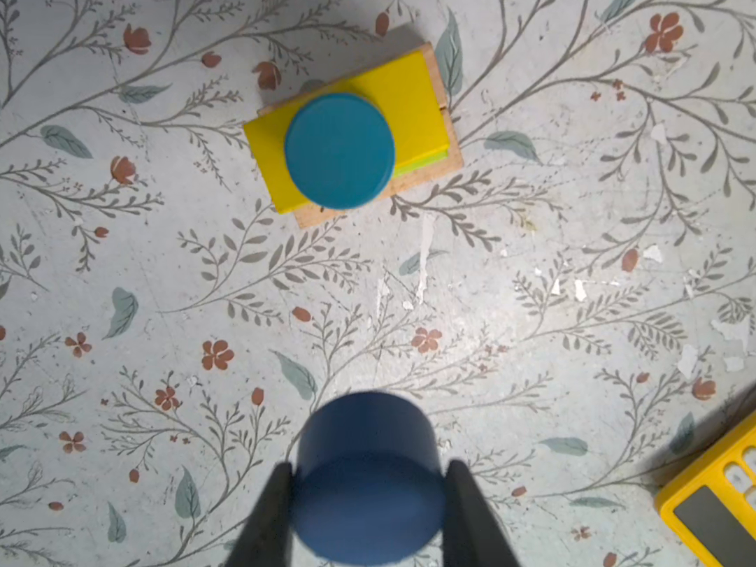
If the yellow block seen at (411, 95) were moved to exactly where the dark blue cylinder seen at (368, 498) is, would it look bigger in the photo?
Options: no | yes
yes
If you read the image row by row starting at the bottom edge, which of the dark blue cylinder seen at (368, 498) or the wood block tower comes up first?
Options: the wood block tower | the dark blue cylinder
the dark blue cylinder
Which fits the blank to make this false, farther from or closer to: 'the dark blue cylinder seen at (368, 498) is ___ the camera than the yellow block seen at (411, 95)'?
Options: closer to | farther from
farther from
